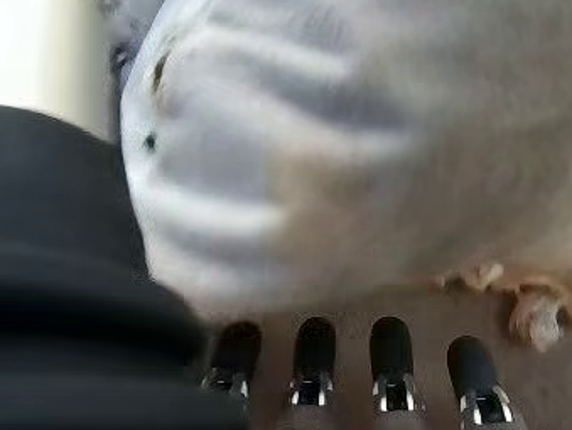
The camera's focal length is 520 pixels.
Q: How far from the camera would you say the spot at pixel (x=221, y=272) is? Reply in plain English.
A: 5.1 inches.
Q: How far from the camera would you say the spot at (x=474, y=75) is? Reply in plain English.
A: I'd estimate 4.8 inches.
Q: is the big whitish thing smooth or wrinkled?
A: wrinkled, with soft ridges
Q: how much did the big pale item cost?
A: can't tell from the photo
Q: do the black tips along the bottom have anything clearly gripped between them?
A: no, nothing clearly gripped
Q: I'm wondering how far the spot at pixel (x=363, y=9) is from the spot at (x=474, y=75). Reply in plain English.
A: Straight line: 1.2 inches.
